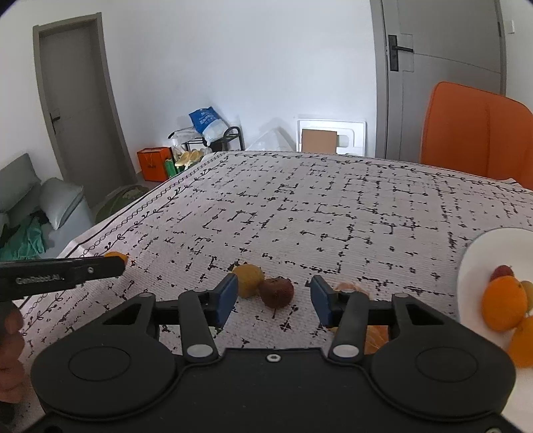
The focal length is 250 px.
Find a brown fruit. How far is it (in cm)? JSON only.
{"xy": [276, 292], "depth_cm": 17.4}
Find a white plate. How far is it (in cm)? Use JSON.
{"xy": [470, 280], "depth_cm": 13.5}
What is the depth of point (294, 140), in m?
1.70
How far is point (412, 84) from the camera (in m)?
1.15
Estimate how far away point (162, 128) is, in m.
2.12
